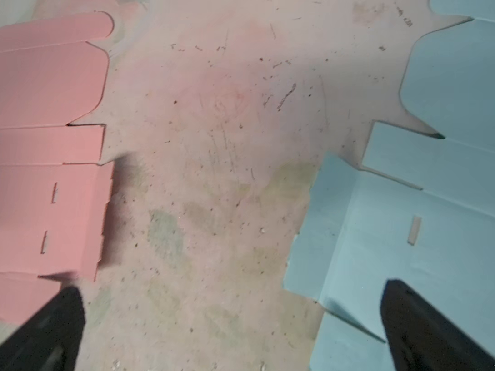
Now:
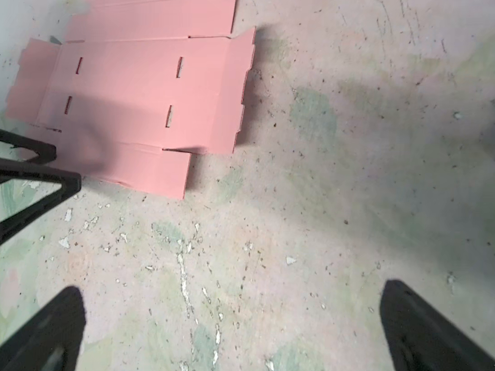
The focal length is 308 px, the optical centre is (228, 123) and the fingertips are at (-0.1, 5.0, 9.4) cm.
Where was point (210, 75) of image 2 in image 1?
[81, 200]
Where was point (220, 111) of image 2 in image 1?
[88, 237]
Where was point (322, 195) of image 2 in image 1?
[173, 307]
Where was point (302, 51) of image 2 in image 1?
[156, 177]
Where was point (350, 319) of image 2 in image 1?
out of view
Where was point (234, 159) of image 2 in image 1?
[103, 280]
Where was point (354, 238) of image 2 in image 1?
[197, 343]
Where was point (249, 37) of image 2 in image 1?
[110, 171]
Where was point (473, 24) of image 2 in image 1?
[269, 157]
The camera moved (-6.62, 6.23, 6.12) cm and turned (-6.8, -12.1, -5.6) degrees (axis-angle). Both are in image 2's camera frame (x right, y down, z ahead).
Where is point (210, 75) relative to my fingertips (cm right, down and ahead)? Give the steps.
Same point in image 1: (81, 200)
Lens distortion: small, but non-square pixels can throw off triangulation
Depth ≈ 27.6 cm
Right of the camera ≈ -1.6 cm
Down from the camera ≈ -4.1 cm
Offset = (right, down, depth) − fingertips = (-1.6, -4.1, 27.6) − (-0.1, 5.0, 9.4) = (-1.5, -9.1, 18.2) cm
Between the fingers? no
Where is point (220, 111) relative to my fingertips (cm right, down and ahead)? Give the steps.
Same point in image 1: (88, 237)
Lens distortion: small, but non-square pixels can throw off triangulation
Depth ≈ 25.5 cm
Right of the camera = (x − centre x) × depth ÷ focal length = (220 − 228) × 25.5 ÷ 308 = -0.7 cm
Down from the camera = (y − centre y) × depth ÷ focal length = (111 − 123) × 25.5 ÷ 308 = -1.0 cm
Offset = (right, down, depth) − fingertips = (-0.7, -1.0, 25.5) − (-0.1, 5.0, 9.4) = (-0.6, -6.0, 16.1) cm
Between the fingers? no
